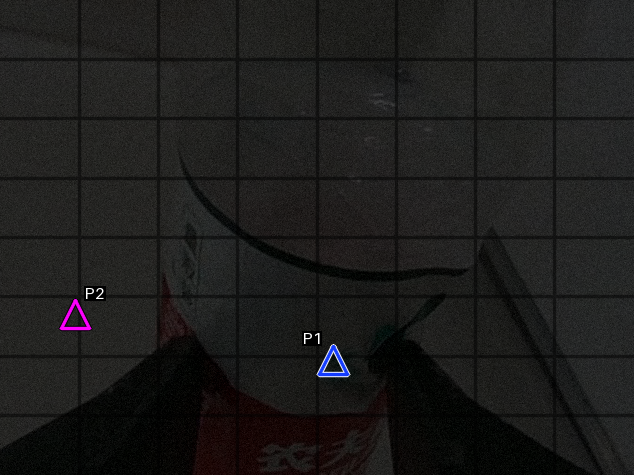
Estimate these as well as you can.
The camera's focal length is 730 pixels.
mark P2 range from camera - 46.6 cm
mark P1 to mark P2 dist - 36.8 cm
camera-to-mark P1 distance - 13.5 cm
